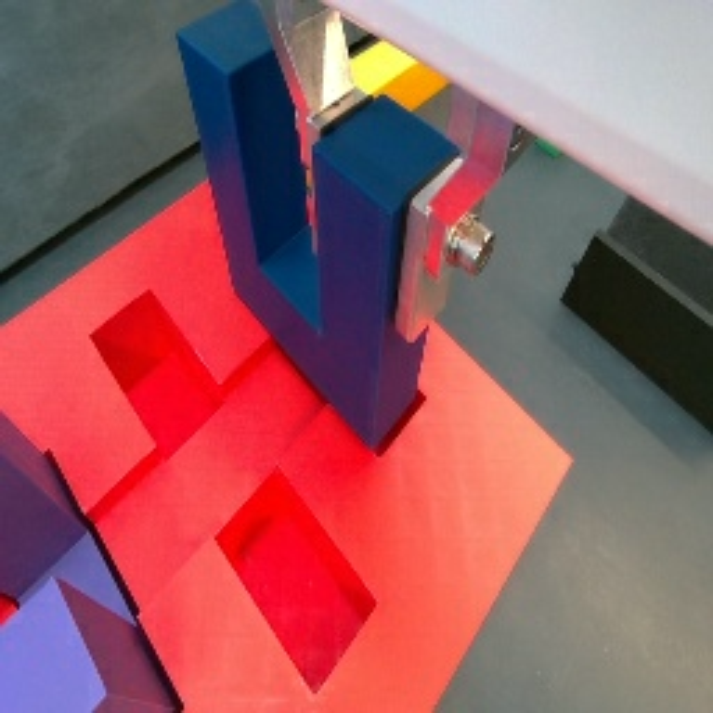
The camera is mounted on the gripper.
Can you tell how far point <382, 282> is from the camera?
128 mm
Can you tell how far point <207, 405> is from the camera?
249 mm
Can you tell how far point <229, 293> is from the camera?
229 mm
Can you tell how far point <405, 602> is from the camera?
170 mm
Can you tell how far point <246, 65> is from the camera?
145 mm
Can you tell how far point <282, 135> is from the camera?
170 mm
